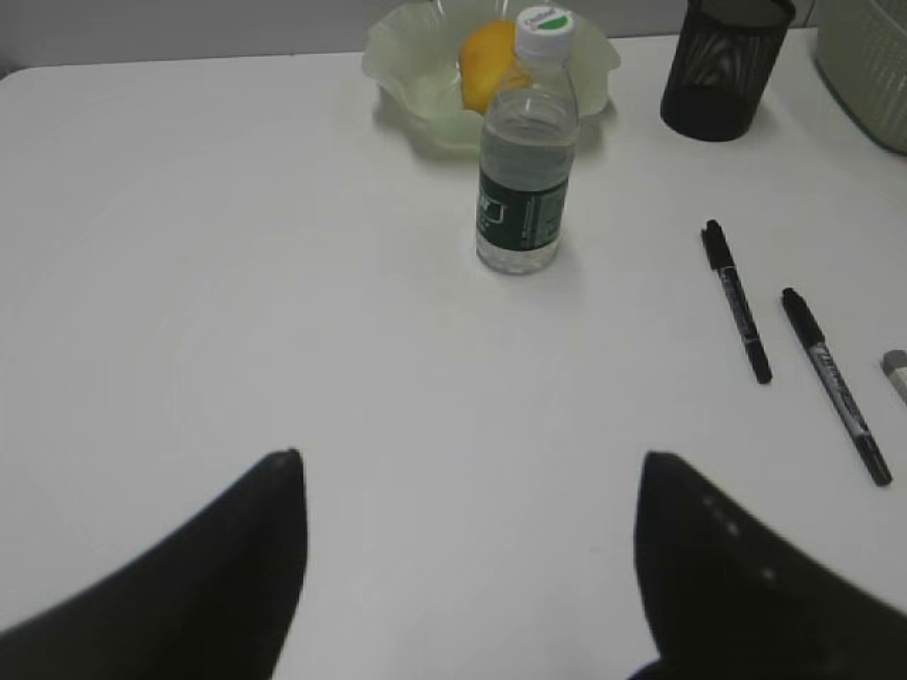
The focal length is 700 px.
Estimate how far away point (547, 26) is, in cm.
37.5
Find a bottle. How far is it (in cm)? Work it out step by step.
Location: (530, 128)
Edges: (482, 131), (574, 147)
Span in the image = √((574 - 482)² + (147 - 131)²) = 93 px
Real span ≈ 5.6 cm
Depth = focal length · real span / span in the image = 700 · 5.6 / 93 = 42.2 cm
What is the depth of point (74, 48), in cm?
64.2
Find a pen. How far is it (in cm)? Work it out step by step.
Location: (801, 318)
Edges: (786, 290), (887, 483)
Span in the image = √((887 - 786)² + (483 - 290)²) = 218 px
Real span ≈ 14.0 cm
Depth = focal length · real span / span in the image = 700 · 14.0 / 218 = 45.0 cm
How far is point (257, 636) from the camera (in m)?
0.097
